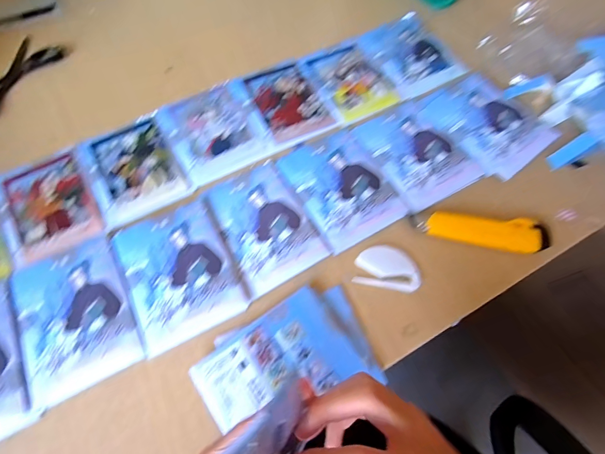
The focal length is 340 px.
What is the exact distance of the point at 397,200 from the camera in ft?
1.370

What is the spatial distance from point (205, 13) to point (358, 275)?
1.603 ft

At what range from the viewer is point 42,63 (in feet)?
1.630

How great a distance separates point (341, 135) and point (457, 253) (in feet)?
0.677

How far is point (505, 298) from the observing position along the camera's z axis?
0.806 metres

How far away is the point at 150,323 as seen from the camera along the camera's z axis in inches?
13.96

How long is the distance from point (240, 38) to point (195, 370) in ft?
1.593

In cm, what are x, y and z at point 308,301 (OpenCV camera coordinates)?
(0.6, 7.9, 36.6)

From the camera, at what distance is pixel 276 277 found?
0.377 meters

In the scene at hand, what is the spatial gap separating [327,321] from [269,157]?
0.729 feet

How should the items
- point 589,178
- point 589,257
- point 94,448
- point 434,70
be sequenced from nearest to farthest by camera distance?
point 94,448 → point 589,178 → point 434,70 → point 589,257

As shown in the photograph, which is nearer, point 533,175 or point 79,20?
point 533,175

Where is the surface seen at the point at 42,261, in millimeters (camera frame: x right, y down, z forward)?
(-291, 38, 384)

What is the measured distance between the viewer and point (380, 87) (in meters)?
0.492

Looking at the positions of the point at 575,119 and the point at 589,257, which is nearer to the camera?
the point at 575,119

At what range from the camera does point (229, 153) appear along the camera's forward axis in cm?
44.9

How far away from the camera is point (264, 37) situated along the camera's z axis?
0.546 m

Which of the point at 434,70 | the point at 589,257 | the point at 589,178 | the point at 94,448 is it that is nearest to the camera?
the point at 94,448

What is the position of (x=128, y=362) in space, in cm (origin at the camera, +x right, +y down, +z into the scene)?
(-17.5, 13.6, 34.5)

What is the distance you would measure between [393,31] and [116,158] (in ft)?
1.455

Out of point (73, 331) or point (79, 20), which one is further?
point (79, 20)

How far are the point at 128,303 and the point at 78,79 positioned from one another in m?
0.345

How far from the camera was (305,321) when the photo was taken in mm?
358
